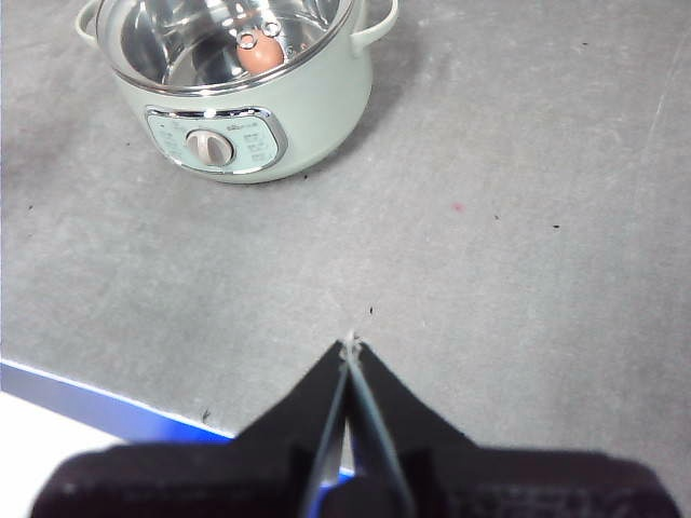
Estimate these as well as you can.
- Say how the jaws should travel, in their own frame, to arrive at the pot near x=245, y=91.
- left 0.084 m; up 0.056 m; forward 0.294 m
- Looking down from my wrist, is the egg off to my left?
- yes
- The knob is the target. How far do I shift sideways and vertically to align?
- left 0.120 m; up 0.012 m
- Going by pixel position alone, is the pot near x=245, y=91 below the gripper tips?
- no
